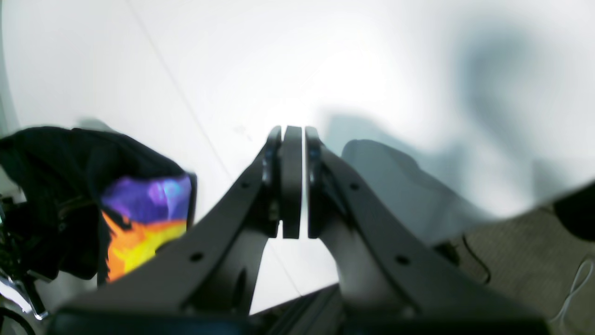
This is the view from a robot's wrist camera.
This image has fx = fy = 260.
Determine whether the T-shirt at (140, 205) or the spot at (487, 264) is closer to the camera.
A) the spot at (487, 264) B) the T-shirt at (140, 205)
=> B)
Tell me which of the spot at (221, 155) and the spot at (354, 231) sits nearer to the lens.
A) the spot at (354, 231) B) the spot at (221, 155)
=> A)
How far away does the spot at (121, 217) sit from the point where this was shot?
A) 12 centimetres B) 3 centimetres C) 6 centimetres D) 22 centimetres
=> D)
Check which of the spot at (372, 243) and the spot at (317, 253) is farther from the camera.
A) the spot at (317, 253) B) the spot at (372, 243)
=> A)
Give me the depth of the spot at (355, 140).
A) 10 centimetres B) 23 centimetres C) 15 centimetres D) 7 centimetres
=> C)
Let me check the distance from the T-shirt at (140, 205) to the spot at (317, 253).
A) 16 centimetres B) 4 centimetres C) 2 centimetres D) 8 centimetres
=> A)
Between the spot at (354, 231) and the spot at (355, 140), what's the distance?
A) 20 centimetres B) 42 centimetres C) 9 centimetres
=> C)
